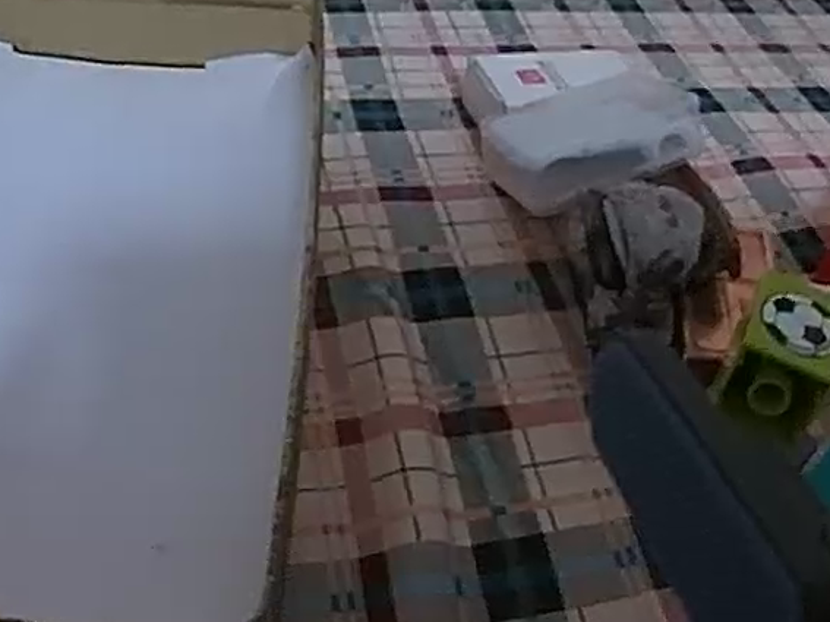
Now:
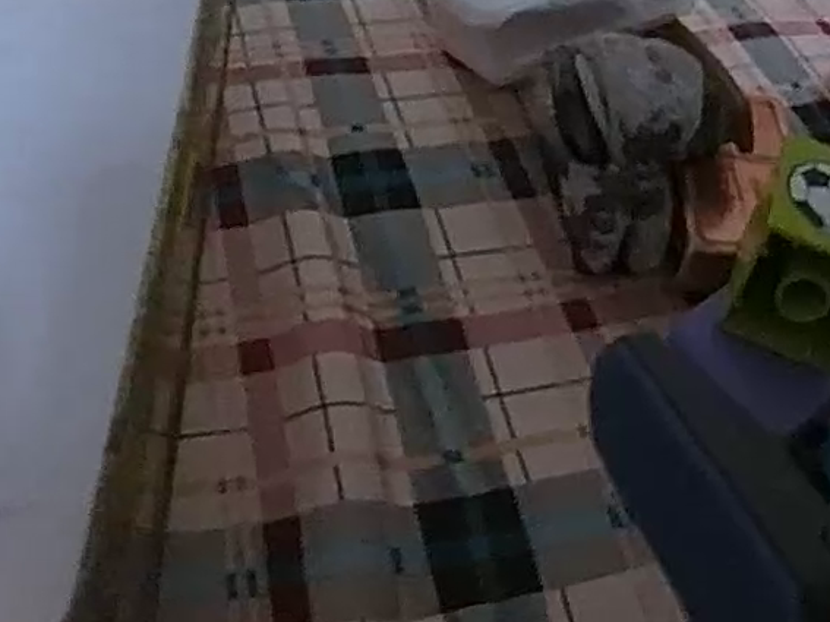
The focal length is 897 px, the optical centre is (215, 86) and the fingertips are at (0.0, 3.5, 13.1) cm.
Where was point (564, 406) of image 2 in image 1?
[583, 473]
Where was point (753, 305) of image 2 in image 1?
[729, 402]
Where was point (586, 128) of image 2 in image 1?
[609, 260]
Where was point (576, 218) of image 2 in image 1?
[597, 330]
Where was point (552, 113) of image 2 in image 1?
[583, 245]
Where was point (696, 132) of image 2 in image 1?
[694, 265]
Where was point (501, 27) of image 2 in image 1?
[542, 170]
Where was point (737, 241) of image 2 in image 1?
[723, 349]
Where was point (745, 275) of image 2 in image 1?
[726, 378]
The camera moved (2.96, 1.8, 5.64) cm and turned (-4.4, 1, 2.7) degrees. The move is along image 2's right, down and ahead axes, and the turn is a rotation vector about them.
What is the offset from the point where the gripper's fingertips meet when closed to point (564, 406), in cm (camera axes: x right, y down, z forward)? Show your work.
Match in image 1: (583, 473)
Lens distortion: too large to triangulate
Depth ≈ 18.2 cm
Right of the camera ≈ 7.8 cm
Down from the camera ≈ 7.2 cm
From the fingertips = (right, down, depth) - fingertips = (7.8, 7.2, 18.2) - (0.0, 3.5, 13.1) = (7.8, 3.7, 5.1) cm
Between the fingers? no
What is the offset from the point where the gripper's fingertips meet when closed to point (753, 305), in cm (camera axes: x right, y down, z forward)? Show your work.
Match in image 1: (729, 402)
Lens distortion: too large to triangulate
Depth ≈ 16.5 cm
Right of the camera ≈ 11.6 cm
Down from the camera ≈ 4.7 cm
From the fingertips = (right, down, depth) - fingertips = (11.6, 4.7, 16.5) - (0.0, 3.5, 13.1) = (11.6, 1.2, 3.4) cm
Between the fingers? no
